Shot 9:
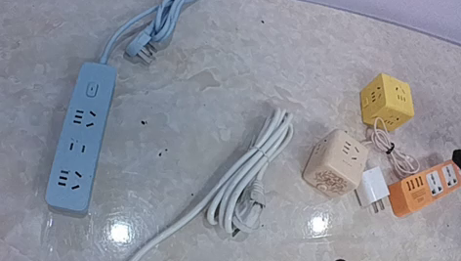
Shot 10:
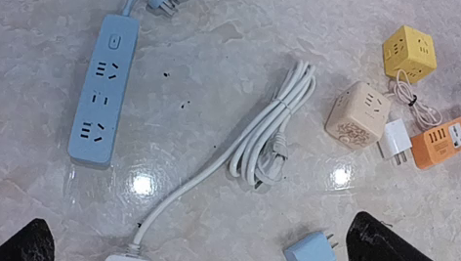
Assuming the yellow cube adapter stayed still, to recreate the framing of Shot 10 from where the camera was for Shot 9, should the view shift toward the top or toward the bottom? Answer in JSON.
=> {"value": "toward the bottom"}
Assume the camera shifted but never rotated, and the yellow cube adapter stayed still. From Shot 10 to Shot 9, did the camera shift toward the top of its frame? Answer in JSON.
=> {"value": "yes"}
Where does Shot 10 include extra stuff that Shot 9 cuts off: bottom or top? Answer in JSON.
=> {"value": "bottom"}
